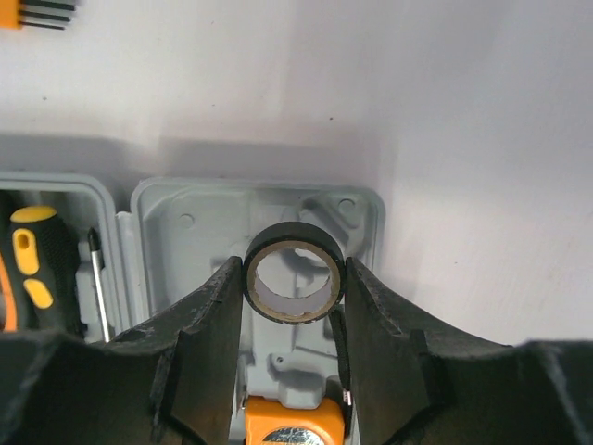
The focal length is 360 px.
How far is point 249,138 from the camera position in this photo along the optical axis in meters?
0.18

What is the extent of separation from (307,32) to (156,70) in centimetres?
7.5

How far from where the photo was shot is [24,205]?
184 mm

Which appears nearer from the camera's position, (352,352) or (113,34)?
(352,352)

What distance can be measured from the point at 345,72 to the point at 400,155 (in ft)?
0.16

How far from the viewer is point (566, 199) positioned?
0.630 feet

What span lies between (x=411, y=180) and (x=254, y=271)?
10.1 centimetres

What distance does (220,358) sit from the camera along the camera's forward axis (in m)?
0.10

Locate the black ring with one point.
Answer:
(295,232)

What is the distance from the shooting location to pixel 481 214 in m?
0.20

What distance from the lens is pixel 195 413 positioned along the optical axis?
73 millimetres

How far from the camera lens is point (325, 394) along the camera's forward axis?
0.718 ft

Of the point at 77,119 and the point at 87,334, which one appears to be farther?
the point at 87,334

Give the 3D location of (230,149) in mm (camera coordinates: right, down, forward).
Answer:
(-36, -37, 187)

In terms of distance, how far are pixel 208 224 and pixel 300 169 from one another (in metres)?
0.06

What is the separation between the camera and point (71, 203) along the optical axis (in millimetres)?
184

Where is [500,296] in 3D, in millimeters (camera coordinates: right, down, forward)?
(118, 43, 211)
